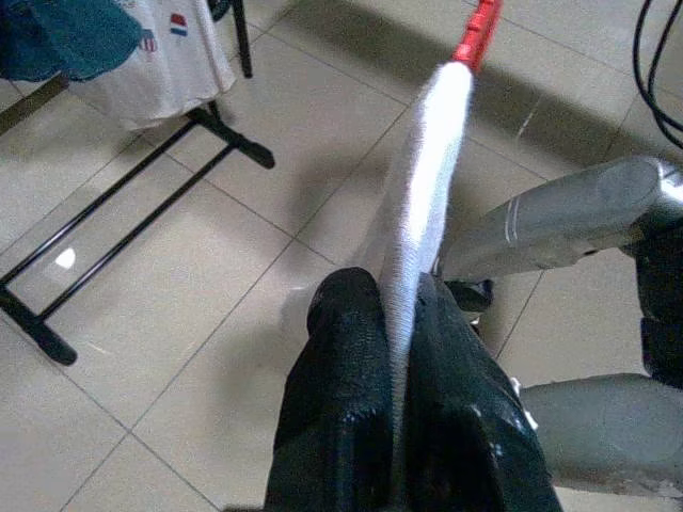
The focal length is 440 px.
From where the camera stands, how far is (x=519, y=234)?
1.816 ft

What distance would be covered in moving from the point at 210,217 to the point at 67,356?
403mm

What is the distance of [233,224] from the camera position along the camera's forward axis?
1.001 metres

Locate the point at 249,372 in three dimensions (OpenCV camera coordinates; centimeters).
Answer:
(-19.3, 23.3, 87.9)

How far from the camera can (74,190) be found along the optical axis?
1.010 meters

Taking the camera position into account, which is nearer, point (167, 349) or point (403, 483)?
point (403, 483)

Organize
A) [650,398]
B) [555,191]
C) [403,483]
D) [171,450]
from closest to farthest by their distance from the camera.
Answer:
[403,483], [650,398], [555,191], [171,450]

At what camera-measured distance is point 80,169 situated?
103.3 centimetres

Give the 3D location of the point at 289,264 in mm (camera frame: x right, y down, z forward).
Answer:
(-123, 15, 973)

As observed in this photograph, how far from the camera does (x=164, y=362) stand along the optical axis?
877 mm

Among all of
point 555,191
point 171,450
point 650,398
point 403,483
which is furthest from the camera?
point 171,450

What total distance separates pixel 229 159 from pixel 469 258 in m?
0.677

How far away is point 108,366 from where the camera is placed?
34.13 inches

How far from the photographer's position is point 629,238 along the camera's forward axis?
0.452 m

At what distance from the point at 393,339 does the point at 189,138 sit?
1.134m

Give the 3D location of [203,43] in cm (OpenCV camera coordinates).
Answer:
(-25.9, -39.2, 79.3)

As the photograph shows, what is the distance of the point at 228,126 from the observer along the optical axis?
1.116 meters

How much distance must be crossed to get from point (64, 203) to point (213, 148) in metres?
0.360

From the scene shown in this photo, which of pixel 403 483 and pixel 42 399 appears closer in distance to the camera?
pixel 403 483

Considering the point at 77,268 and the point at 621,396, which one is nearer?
the point at 621,396

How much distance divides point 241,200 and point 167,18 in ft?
1.329

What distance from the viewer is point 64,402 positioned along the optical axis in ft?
2.749

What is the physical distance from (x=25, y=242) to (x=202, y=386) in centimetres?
51.1
